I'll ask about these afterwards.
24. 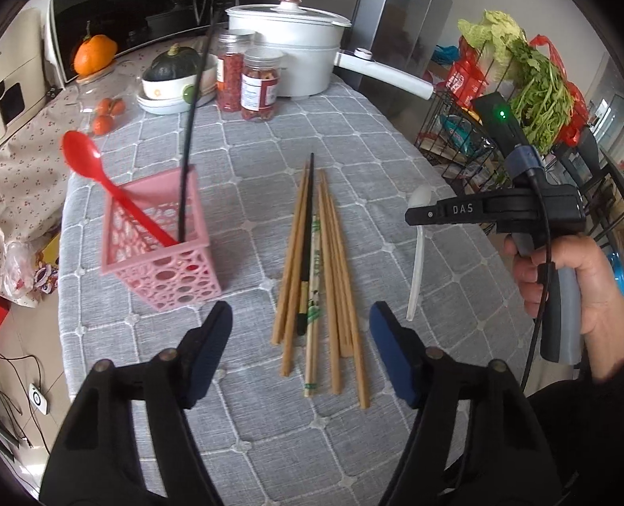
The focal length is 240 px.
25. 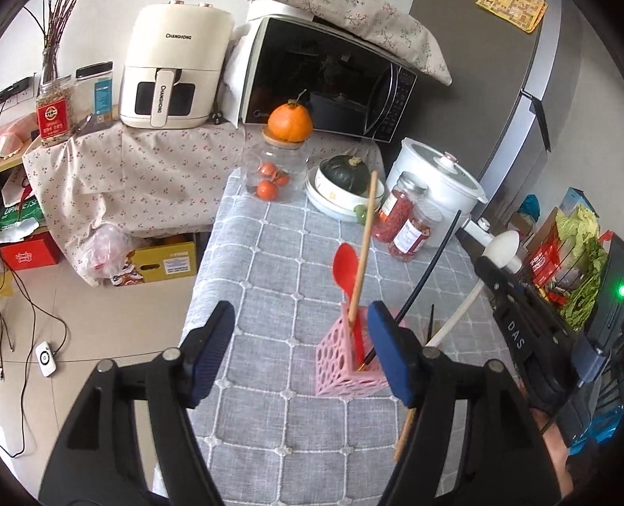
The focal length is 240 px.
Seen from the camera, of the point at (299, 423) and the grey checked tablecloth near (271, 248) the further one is the grey checked tablecloth near (271, 248).
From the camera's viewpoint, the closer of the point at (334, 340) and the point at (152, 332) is the point at (334, 340).
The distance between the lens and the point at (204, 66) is 0.352 metres.
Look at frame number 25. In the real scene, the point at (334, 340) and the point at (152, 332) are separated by 0.519 metres, point to point.
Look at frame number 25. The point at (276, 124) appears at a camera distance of 0.375 metres.
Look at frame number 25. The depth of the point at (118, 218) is 0.420 metres.
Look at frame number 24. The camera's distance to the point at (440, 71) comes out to 1.691 metres.
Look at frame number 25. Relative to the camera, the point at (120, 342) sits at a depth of 0.444 metres.
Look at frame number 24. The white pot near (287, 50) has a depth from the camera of 0.292 metres.
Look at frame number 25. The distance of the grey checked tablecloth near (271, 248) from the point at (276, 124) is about 0.213 metres.
